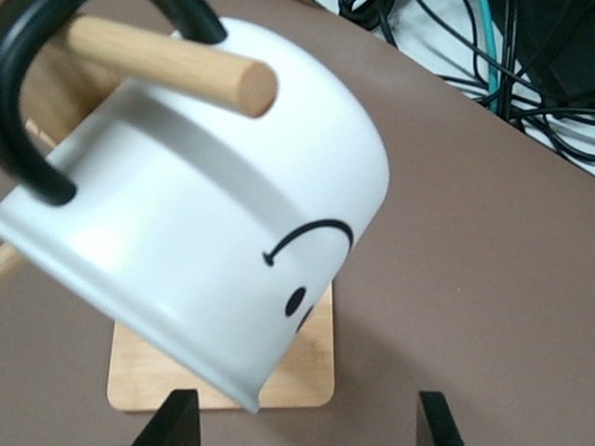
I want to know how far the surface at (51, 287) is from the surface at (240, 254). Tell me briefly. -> roughly 35 centimetres
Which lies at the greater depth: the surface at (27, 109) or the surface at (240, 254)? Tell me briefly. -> the surface at (27, 109)
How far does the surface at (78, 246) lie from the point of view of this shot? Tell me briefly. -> It's about 13 centimetres away.
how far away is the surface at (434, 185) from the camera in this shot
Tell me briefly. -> It's 44 centimetres away.
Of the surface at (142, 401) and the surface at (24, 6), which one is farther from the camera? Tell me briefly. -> The more distant is the surface at (142, 401).
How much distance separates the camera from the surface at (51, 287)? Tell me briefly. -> About 44 centimetres.
